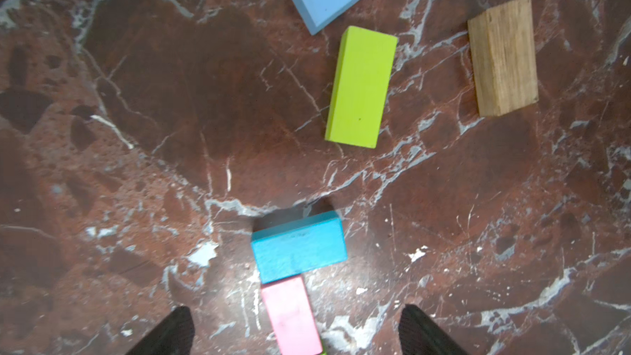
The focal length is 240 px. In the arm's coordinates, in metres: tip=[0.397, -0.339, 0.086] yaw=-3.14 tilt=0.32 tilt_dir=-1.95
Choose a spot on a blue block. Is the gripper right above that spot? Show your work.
Blue block: at (303, 245)
Where the gripper would land: (285, 250)
Error right in the picture ≈ 0.012 m
Error up in the picture ≈ 0.002 m
Picture right, in the arm's axes = (cos(yaw), sin(yaw)) = (cos(-3.14), sin(-3.14)) = (-1.000, -0.002)
Picture up, in the arm's axes = (-sin(yaw), cos(yaw)) = (0.002, -1.000)
Move = error right × picture right + error up × picture up = 0.012 × (-1.000, -0.002) + 0.002 × (0.002, -1.000) = (-0.012, -0.002) m
New position = tip + move = (0.397, -0.339) + (-0.012, -0.002) = (0.385, -0.341) m
Length of the move = √((-0.012)² + (-0.002)²) = 0.012 m
Lined up (within 0.02 m)? 0.012 < 0.02, so yes
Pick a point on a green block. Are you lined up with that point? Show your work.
Green block: at (367, 48)
Where the gripper would land: (285, 250)
Error right in the picture ≈ 0.048 m
Error up in the picture ≈ 0.114 m
Picture right, in the arm's axes = (cos(yaw), sin(yaw)) = (cos(-3.14), sin(-3.14)) = (-1.000, -0.002)
Picture up, in the arm's axes = (-sin(yaw), cos(yaw)) = (0.002, -1.000)
Move = error right × picture right + error up × picture up = 0.048 × (-1.000, -0.002) + 0.114 × (0.002, -1.000) = (-0.048, -0.114) m
New position = tip + move = (0.397, -0.339) + (-0.048, -0.114) = (0.349, -0.453) m
Length of the move = √((-0.048)² + (-0.114)²) = 0.124 m
Lined up (within 0.02 m)? 0.124 ≥ 0.02, so no
